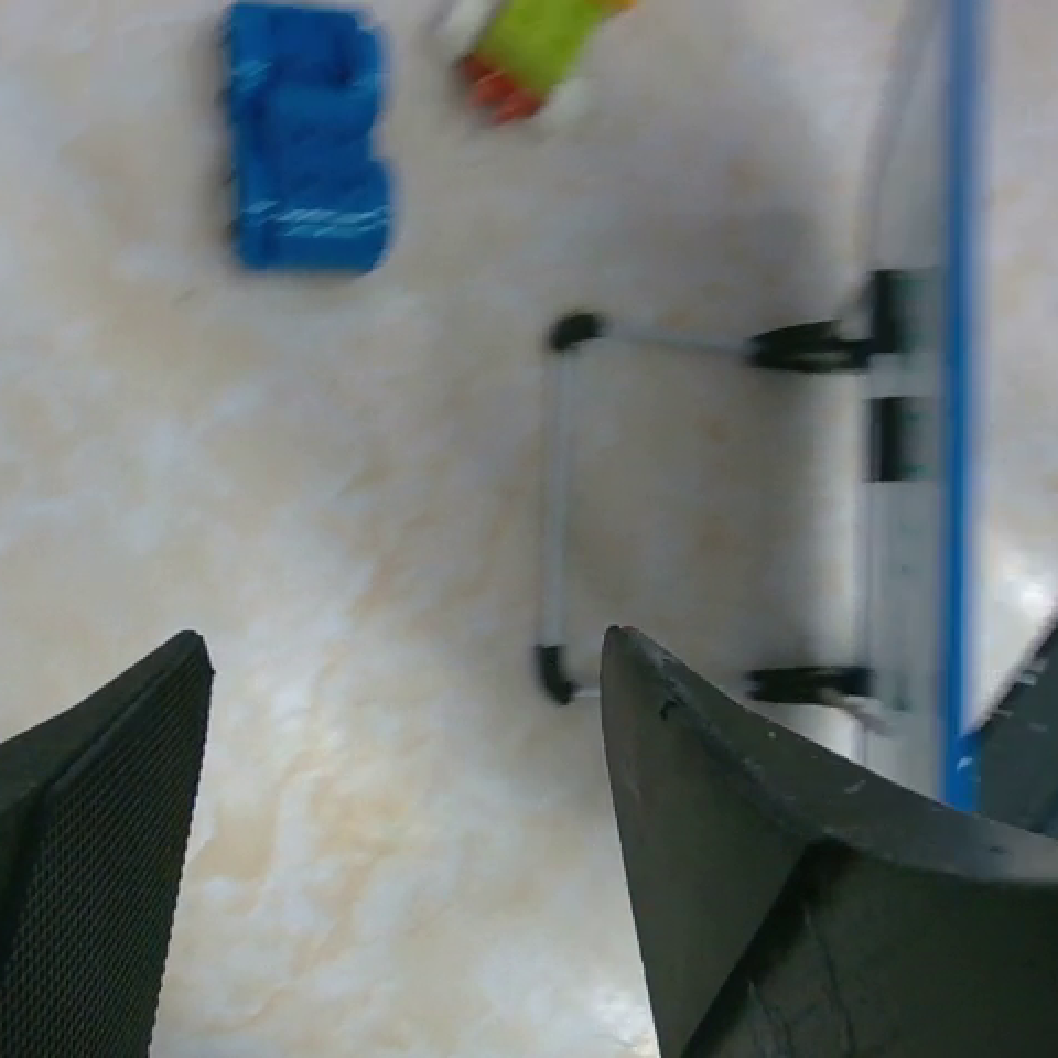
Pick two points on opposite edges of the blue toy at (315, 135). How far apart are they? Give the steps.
True size: about 4.8 cm
Opposite edges: (232, 140), (370, 133)
Size in pixels = sqrt((370 - 232)^2 + (140 - 133)^2) = 138 px
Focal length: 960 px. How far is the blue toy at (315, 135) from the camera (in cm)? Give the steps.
Distance = focal length * true size / size in pixels = 960 * 4.8 / 138 = 33.4 cm
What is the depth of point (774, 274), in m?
0.43
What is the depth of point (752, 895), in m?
0.08
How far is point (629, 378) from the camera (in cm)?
40.3
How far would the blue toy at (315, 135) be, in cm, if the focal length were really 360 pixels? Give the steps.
Distance = focal length * true size / size in pixels = 360 * 4.8 / 138 = 12.5 cm
